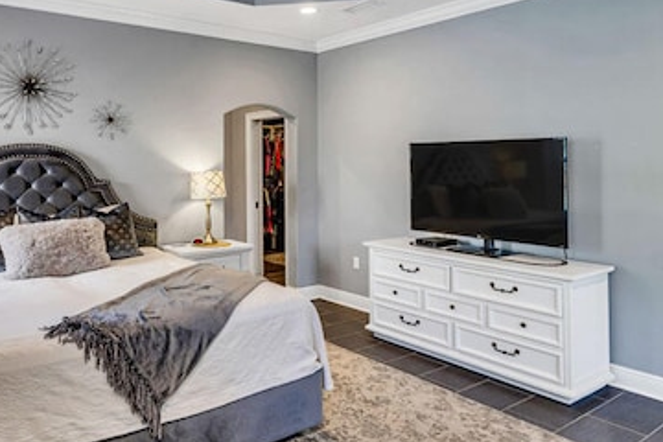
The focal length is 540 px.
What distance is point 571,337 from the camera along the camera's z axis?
3614mm

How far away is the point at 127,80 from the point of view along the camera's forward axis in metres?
4.35

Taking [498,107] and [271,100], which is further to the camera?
[271,100]

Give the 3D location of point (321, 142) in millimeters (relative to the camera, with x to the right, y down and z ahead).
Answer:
(-133, -859, 5845)

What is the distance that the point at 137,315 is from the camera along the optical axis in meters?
2.49

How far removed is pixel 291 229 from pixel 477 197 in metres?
2.22

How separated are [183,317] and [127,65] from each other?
2.72 meters

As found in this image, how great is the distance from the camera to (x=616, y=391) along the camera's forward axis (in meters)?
3.90

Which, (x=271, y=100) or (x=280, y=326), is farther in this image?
(x=271, y=100)

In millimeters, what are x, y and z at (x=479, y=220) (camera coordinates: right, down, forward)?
(1058, -27, 4208)

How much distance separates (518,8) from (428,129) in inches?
47.1

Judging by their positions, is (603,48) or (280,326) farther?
(603,48)

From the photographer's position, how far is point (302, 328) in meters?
2.99

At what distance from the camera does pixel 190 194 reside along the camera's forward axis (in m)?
4.79

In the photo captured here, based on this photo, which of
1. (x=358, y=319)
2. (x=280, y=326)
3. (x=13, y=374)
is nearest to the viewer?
(x=13, y=374)

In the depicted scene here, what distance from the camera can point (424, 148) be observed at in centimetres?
451

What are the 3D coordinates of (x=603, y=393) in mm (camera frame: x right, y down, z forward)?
(1680, 1064, 3863)

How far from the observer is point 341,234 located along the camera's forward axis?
5.73 metres

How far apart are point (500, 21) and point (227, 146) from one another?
3.76 m

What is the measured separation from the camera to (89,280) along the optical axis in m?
3.15

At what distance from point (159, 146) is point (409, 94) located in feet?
7.55

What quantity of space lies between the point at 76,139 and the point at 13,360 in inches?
99.1

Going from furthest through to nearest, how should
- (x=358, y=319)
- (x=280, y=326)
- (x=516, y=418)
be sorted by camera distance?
(x=358, y=319), (x=516, y=418), (x=280, y=326)
